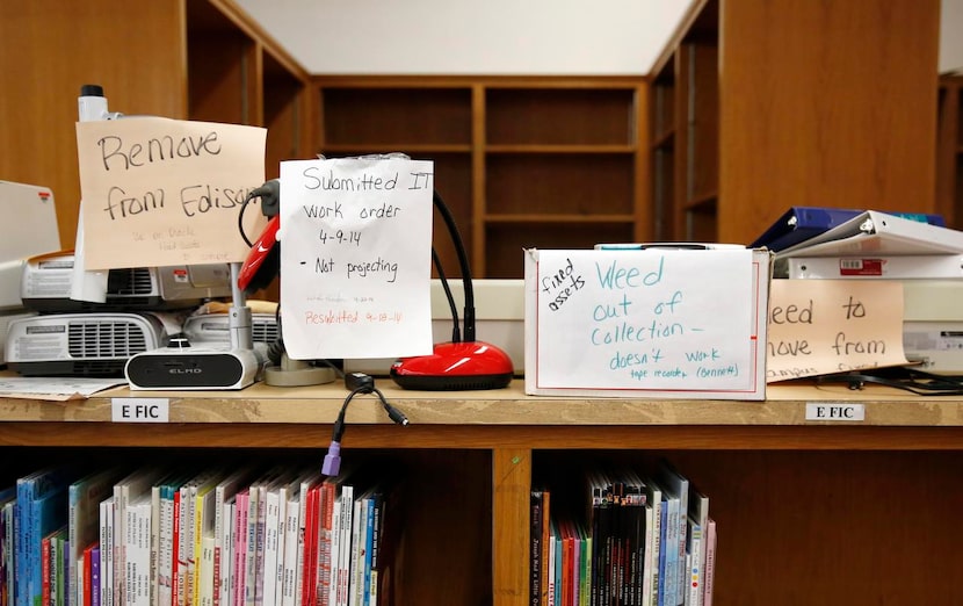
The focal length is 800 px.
[request] distance from the blue binder at (819, 223) to the e fic shelf label at (835, 411)?
[reply] around 12.7 inches
[request] How far do you reckon the wooden bookshelf at (506, 154) is from the white cardboard box at (647, 322)?
[reply] around 103.3 inches
[request] Tell me the distance from the camera to the e fic shelf label at (835, 411).
[reply] around 42.3 inches
[request] Please tell me the depth of the wooden bookshelf at (506, 154) as seen from the camera.
[reply] around 142.7 inches
[request] Say the depth of the blue binder at (819, 223).
[reply] around 49.1 inches
[request] Can you see whether pixel (591, 214) or the white cardboard box at (647, 322) is farther from the camera?
[reply] pixel (591, 214)
[request] Range to pixel (51, 78)?
[reply] around 88.0 inches
